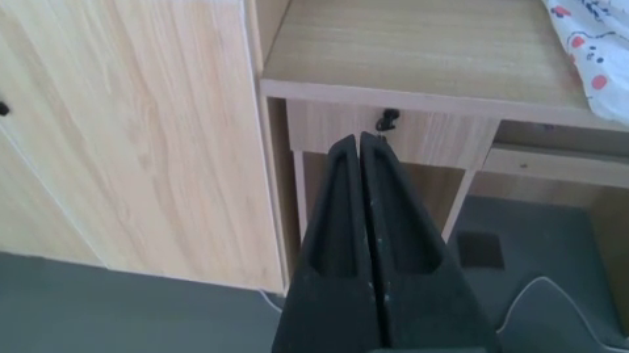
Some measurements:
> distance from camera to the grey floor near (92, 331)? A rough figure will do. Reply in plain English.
The z-distance from the camera to the grey floor near (92, 331) is 1047 mm.
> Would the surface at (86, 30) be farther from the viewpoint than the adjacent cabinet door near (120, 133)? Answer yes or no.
no
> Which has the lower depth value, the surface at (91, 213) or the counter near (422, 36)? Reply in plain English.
For the surface at (91, 213) versus the counter near (422, 36), closer to the camera is the counter near (422, 36).
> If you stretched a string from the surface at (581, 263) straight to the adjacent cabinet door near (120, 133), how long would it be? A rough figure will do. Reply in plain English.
The distance from the surface at (581, 263) to the adjacent cabinet door near (120, 133) is 1194 mm.
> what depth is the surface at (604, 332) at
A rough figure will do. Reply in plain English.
The surface at (604, 332) has a depth from the camera of 1069 mm.
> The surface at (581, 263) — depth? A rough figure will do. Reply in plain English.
The range from the camera to the surface at (581, 263) is 1175 mm.
